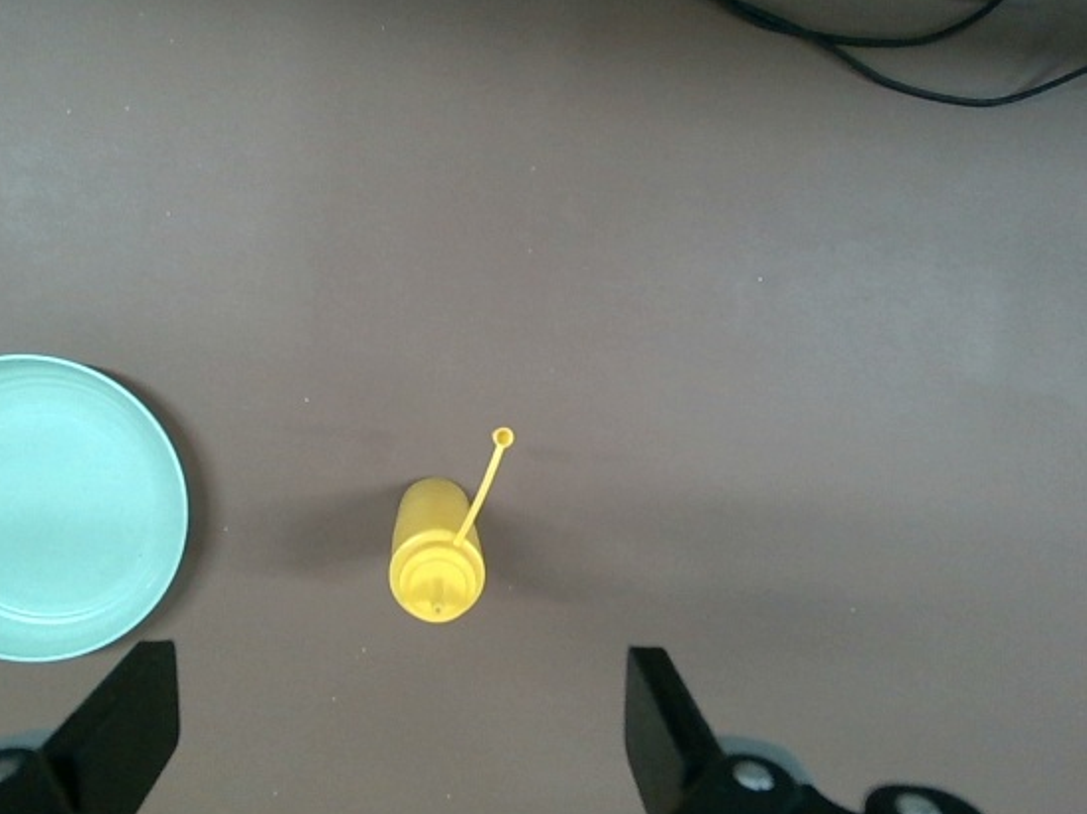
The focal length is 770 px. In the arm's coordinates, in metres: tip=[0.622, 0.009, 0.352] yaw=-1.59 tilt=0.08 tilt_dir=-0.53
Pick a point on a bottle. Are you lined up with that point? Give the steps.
Bottle: pixel (436, 571)
Going straight down, the gripper lands at: (416, 449)
Gap right in the image ≈ 0.010 m
Gap up in the image ≈ -0.040 m
Image right, in the arm's axes = (cos(yaw), sin(yaw)) = (cos(-1.59), sin(-1.59)) = (-0.019, -1.000)
Image up, in the arm's axes = (-sin(yaw), cos(yaw)) = (1.000, -0.019)
Move = gap right × image right + gap up × image up = 0.010 × (-0.019, -1.000) + (-0.040) × (1.000, -0.019) = (-0.040, -0.009) m
Goal = tip + move = (0.622, 0.009) + (-0.040, -0.009) = (0.582, 0.000) m
Length of the move = √((-0.040)² + (-0.009)²) = 0.041 m
Lined up (within 0.02 m)? 0.041 ≥ 0.02, so no
